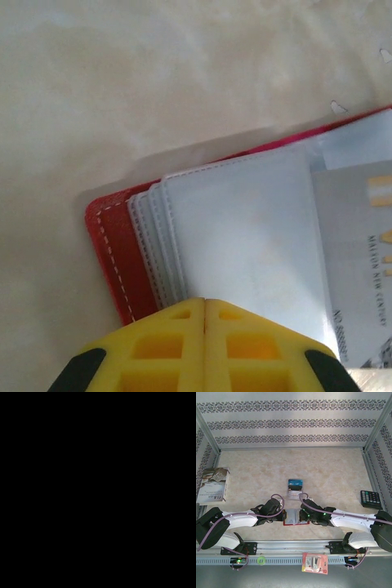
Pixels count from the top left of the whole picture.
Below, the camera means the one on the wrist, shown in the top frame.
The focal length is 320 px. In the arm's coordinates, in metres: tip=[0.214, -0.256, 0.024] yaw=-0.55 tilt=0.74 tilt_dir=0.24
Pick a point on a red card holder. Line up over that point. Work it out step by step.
Red card holder: pixel (114, 246)
Going straight down, the gripper lands at: (185, 306)
Error right in the image ≈ -0.024 m
Error up in the image ≈ 0.020 m
Image right, in the arm's axes = (cos(yaw), sin(yaw)) = (cos(-0.55), sin(-0.55)) = (0.853, -0.523)
Image up, in the arm's axes = (-sin(yaw), cos(yaw)) = (0.523, 0.853)
Move = error right × image right + error up × image up = -0.024 × (0.853, -0.523) + 0.020 × (0.523, 0.853) = (-0.010, 0.030) m
Goal = tip + move = (0.214, -0.256) + (-0.010, 0.030) = (0.204, -0.226) m
Length of the move = √((-0.010)² + 0.030²) = 0.032 m
Lined up to begin with (within 0.02 m)? 0.032 ≥ 0.02, so no
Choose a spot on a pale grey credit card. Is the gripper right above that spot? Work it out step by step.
Pale grey credit card: pixel (387, 261)
Going straight down, the gripper lands at: (185, 306)
Error right in the image ≈ 0.061 m
Error up in the image ≈ 0.014 m
Image right, in the arm's axes = (cos(yaw), sin(yaw)) = (cos(-0.55), sin(-0.55)) = (0.853, -0.523)
Image up, in the arm's axes = (-sin(yaw), cos(yaw)) = (0.523, 0.853)
Move = error right × image right + error up × image up = 0.061 × (0.853, -0.523) + 0.014 × (0.523, 0.853) = (0.059, -0.020) m
Goal = tip + move = (0.214, -0.256) + (0.059, -0.020) = (0.273, -0.276) m
Length of the move = √(0.059² + (-0.020)²) = 0.062 m
Lined up (within 0.02 m)? 0.062 ≥ 0.02, so no
